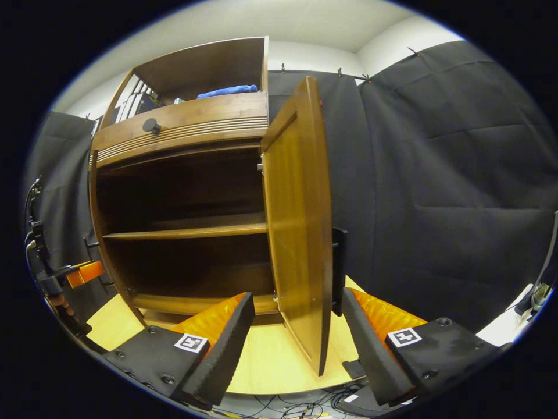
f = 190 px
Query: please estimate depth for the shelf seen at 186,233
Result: Approx. 43.6 cm.
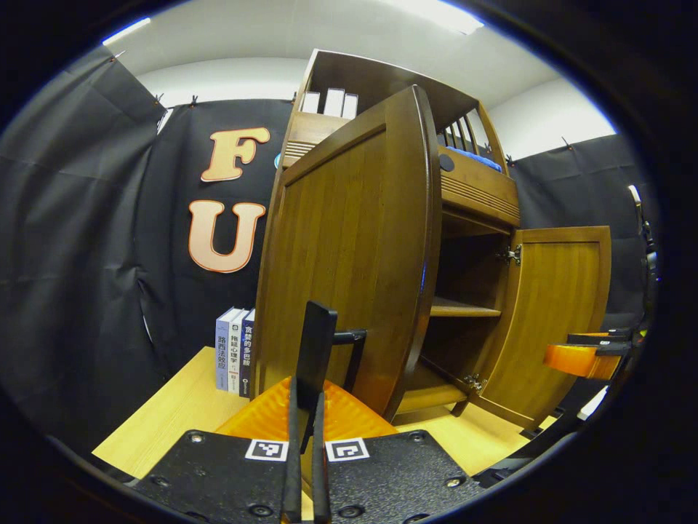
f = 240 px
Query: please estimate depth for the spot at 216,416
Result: Approx. 10.8 cm.
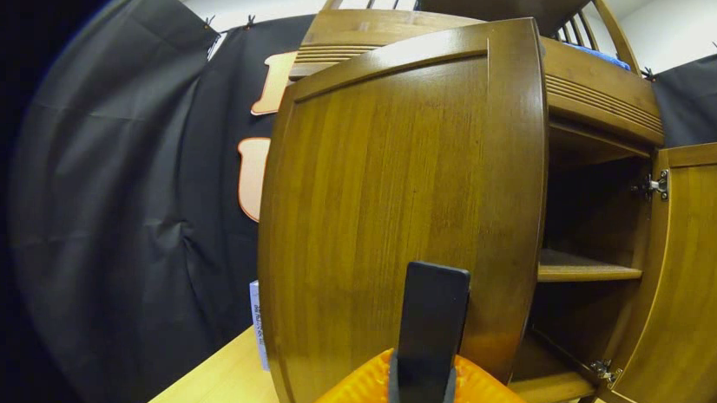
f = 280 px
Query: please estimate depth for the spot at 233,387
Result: Approx. 12.4 cm.
